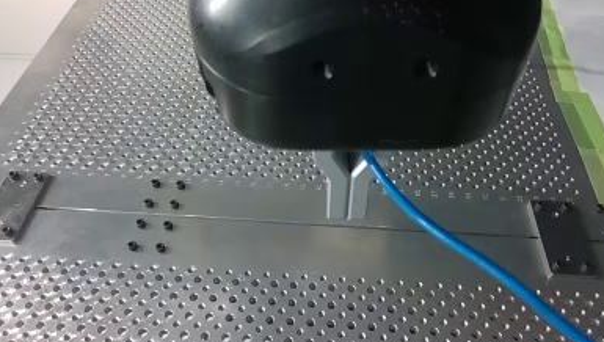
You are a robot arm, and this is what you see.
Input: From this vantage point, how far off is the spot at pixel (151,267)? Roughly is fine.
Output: It's 50 centimeters away.
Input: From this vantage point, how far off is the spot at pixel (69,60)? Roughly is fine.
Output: It's 75 centimeters away.
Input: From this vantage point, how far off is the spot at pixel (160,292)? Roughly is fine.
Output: It's 48 centimeters away.
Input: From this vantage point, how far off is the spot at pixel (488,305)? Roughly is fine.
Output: It's 47 centimeters away.
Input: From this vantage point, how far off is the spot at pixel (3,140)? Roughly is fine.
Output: It's 63 centimeters away.
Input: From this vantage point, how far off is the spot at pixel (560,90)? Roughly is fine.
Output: It's 70 centimeters away.
